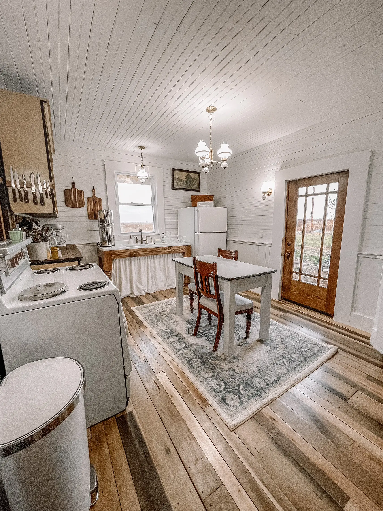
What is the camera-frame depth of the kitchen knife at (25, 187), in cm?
188.3
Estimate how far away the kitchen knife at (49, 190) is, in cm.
211.8
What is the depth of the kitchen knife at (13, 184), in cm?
179.0
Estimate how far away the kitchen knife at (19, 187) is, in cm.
181.3
